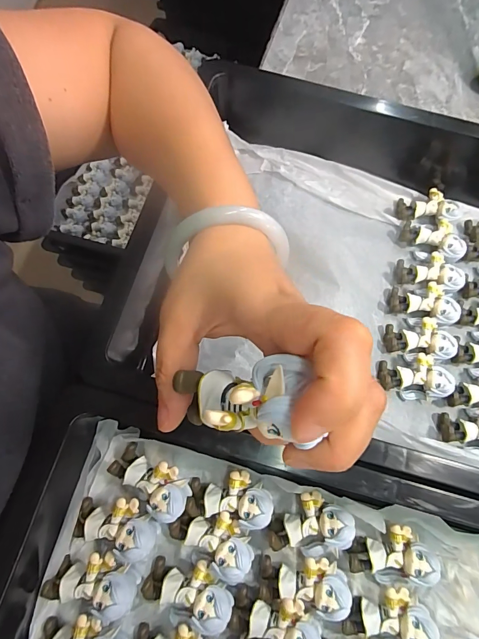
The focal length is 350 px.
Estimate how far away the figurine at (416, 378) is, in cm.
32.4
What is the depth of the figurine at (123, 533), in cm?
25.8
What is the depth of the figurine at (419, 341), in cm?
33.3
